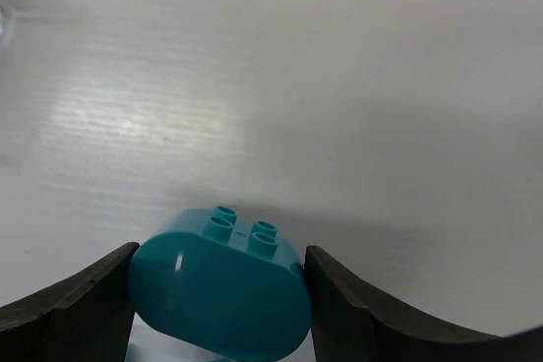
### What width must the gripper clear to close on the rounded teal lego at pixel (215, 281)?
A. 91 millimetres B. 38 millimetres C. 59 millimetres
C. 59 millimetres

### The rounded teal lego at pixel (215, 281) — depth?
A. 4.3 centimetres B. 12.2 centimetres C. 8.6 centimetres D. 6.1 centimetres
B. 12.2 centimetres

